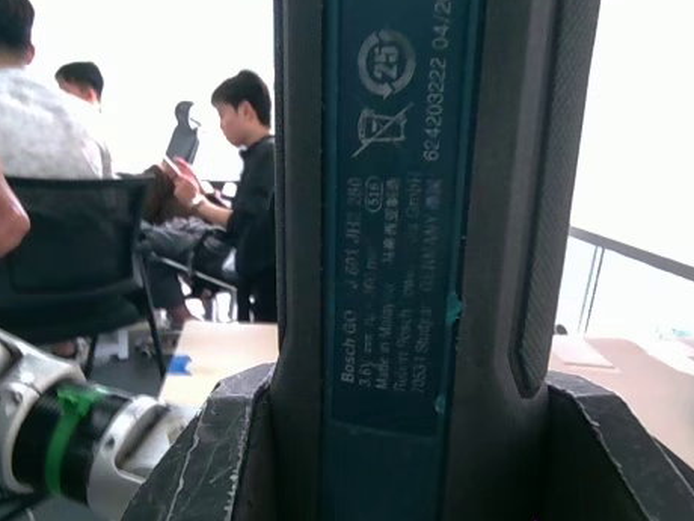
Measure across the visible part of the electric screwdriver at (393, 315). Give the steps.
True span ≈ 3.1 cm
Edge pixels: (281, 315), (553, 317)
Span in the image = √((553 − 281)² + (317 − 315)²) = 272 px
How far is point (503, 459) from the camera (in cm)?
7.3
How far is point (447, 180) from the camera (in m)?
0.06
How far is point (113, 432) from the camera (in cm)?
26.3
